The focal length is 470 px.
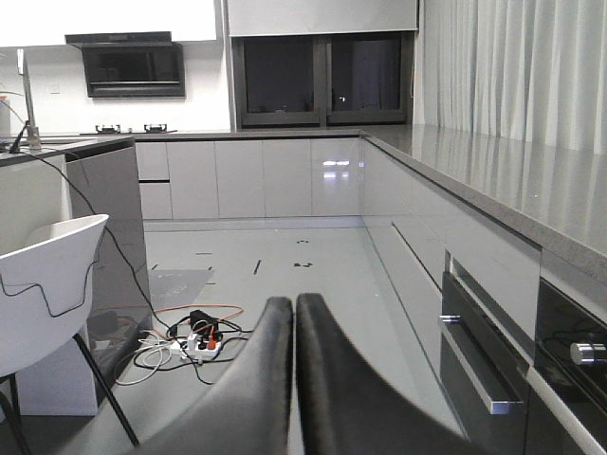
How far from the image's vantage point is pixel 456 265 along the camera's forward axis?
1354 millimetres

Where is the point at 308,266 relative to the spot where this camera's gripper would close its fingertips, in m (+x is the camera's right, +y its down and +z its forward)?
(0.107, 0.370, 2.935)

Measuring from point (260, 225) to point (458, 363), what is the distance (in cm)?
279.4

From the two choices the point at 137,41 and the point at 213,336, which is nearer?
the point at 213,336

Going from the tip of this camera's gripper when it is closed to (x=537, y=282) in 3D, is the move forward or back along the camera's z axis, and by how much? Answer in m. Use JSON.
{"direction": "forward", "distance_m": 0.732}

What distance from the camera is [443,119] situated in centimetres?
363.7

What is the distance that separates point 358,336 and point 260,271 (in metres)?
1.006

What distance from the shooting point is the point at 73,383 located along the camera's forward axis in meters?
1.633

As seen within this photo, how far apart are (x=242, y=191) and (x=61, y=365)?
2.490m

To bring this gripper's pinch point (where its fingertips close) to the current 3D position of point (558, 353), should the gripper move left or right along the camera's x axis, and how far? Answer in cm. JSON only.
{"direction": "right", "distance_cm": 44.2}

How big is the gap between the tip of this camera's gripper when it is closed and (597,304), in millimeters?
705

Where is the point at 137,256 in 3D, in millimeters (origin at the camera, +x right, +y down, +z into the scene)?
(-688, 227, 2101)

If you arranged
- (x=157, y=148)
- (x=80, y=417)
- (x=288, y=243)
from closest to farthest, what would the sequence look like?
(x=80, y=417)
(x=288, y=243)
(x=157, y=148)

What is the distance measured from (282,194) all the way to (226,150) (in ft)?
1.959

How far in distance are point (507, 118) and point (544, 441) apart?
1.984 meters

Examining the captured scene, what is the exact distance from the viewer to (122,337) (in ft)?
6.488

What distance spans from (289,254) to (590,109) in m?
2.059

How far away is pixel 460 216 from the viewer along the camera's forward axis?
4.189ft

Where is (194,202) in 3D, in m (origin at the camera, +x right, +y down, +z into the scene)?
(-0.840, -0.029, 4.050)

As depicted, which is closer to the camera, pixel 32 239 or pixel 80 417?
pixel 32 239

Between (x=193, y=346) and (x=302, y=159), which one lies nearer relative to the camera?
(x=193, y=346)

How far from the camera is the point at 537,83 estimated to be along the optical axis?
2.153 meters

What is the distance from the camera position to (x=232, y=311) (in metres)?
2.456

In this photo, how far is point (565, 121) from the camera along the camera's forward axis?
1956 millimetres

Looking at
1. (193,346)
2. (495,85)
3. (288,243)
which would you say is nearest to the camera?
(193,346)

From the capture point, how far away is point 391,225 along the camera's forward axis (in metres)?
2.483

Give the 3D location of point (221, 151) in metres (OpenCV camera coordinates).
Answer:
(-0.591, -0.456, 3.919)
